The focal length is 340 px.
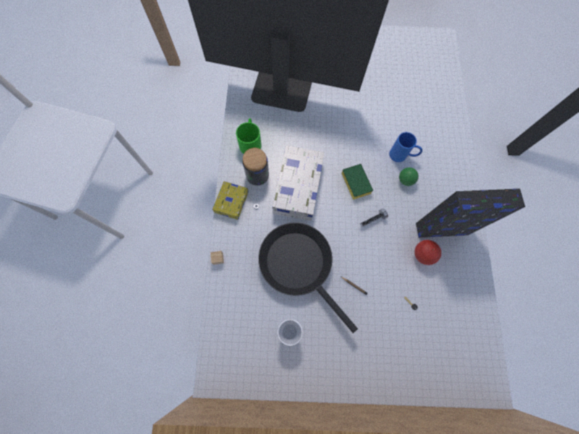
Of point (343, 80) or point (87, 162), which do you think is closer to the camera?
point (343, 80)

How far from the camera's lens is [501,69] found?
2.14 meters

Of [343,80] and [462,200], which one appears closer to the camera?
[462,200]

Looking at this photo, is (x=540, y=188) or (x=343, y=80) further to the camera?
(x=540, y=188)

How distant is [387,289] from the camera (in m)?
1.10

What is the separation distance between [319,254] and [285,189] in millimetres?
247

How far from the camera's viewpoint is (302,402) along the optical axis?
98.3 centimetres

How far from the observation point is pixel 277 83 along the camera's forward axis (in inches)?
49.59

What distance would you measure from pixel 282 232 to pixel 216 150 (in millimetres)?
985

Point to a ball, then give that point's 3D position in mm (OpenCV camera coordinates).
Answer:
(408, 176), at (411, -139, 1161)

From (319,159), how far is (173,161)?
106.3 cm

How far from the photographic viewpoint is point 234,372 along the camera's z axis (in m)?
1.01

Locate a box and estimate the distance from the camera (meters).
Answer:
(298,183), 1.136 meters

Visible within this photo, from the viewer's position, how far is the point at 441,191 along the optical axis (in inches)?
47.74

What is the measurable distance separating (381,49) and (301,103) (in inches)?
17.24

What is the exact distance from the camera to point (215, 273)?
3.633ft

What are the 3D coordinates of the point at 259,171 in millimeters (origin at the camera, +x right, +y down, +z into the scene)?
(-99, -148, 1102)

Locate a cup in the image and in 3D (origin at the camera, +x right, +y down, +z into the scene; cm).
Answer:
(289, 332), at (0.1, 36.1, 105.0)

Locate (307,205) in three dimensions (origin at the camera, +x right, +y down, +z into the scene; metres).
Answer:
(0.061, -0.037, 1.111)

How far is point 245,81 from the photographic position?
134.8 centimetres
